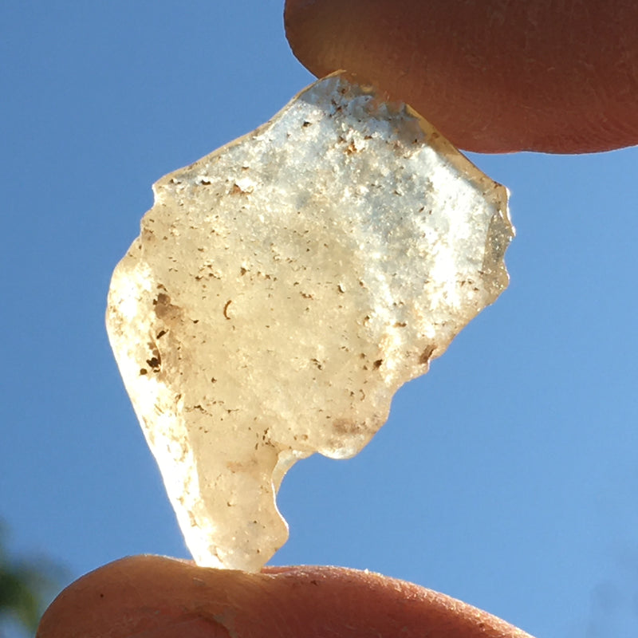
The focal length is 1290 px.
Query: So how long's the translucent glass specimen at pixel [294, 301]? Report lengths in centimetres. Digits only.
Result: 2.6
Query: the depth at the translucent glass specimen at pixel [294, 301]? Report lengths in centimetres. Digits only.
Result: 7.3
